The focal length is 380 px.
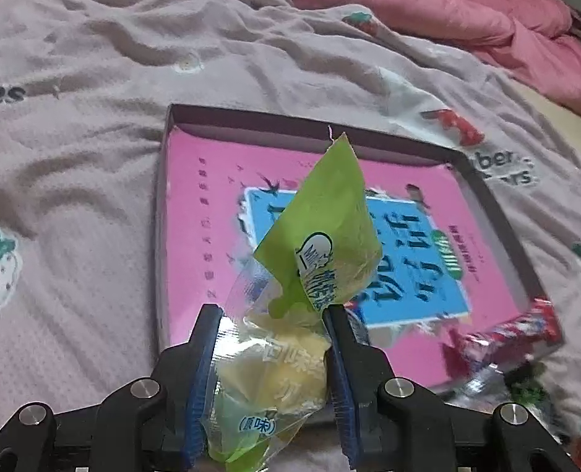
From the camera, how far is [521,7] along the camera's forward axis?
1103 millimetres

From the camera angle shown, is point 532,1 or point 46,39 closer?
point 46,39

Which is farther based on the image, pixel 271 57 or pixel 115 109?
pixel 271 57

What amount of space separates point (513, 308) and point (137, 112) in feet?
1.19

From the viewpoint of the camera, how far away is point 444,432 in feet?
0.21

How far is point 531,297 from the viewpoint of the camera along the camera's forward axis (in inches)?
11.50

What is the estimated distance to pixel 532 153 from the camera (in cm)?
49.0

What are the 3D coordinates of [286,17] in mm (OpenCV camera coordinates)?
(-4, -306, 473)

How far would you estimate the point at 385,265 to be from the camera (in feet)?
0.91

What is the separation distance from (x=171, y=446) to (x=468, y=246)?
0.32 m

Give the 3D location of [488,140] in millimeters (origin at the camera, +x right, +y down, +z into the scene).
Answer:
(244, -114, 415)

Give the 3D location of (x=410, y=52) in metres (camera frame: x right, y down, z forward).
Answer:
(0.188, -0.281, 0.521)

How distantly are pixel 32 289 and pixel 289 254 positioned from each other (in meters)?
0.17

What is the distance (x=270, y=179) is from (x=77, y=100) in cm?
17.5

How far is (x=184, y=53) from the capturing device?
0.35 meters

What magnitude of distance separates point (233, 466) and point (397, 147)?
1.055ft

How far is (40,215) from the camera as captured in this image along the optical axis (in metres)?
0.21

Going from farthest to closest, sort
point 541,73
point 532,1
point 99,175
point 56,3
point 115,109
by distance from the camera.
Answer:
point 532,1, point 541,73, point 56,3, point 115,109, point 99,175

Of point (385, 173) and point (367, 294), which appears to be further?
point (385, 173)

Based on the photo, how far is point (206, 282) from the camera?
22.2cm

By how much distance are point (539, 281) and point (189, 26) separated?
445 mm

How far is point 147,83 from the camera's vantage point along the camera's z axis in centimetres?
31.4

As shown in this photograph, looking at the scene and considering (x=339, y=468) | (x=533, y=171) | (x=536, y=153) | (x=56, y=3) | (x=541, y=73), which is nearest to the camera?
(x=339, y=468)
